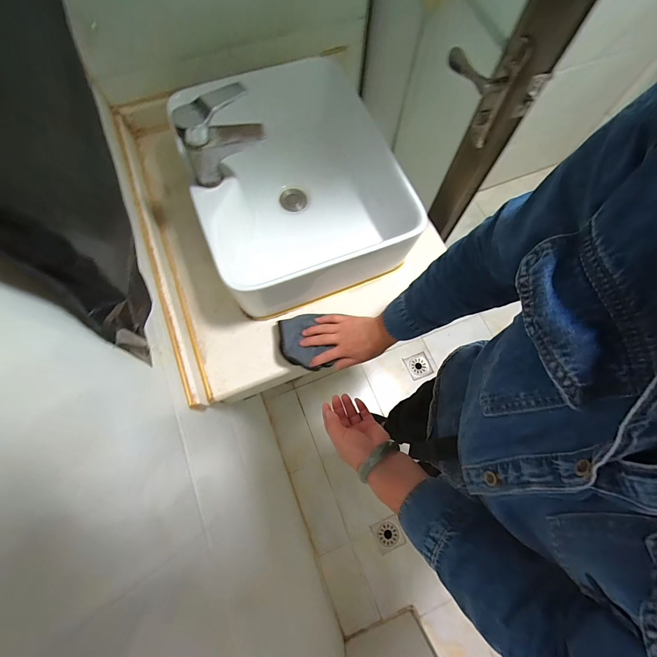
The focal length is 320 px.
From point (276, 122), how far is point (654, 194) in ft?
2.259

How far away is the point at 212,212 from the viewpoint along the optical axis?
22.26 inches

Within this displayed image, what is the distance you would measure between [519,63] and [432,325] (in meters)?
0.370

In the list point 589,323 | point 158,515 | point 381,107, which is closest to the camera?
point 589,323

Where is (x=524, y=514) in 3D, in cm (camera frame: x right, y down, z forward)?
(16.7, 15.9, 27.1)

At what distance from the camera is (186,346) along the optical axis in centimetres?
58.4

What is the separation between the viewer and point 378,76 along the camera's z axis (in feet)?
3.851

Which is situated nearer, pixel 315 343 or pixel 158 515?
pixel 158 515

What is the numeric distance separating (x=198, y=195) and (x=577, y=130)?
1768 millimetres

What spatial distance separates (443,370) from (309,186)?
491 millimetres

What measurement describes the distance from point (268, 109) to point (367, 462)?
27.23 inches

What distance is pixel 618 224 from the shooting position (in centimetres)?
18.1

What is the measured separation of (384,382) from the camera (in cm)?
134.8

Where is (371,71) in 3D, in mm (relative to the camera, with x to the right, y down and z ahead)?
(157, -931, 1179)

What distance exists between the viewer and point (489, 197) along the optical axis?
1676 millimetres

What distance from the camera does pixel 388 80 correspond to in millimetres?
1179

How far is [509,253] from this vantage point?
323mm

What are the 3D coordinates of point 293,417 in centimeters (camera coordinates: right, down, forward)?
(-14.4, 36.7, 130.8)

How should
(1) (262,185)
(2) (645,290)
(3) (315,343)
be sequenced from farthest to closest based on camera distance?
1. (1) (262,185)
2. (3) (315,343)
3. (2) (645,290)

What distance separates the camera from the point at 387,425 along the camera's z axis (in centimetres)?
118.5

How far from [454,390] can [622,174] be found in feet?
1.154

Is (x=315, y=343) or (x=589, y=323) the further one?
(x=315, y=343)

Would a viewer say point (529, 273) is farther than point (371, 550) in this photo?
No
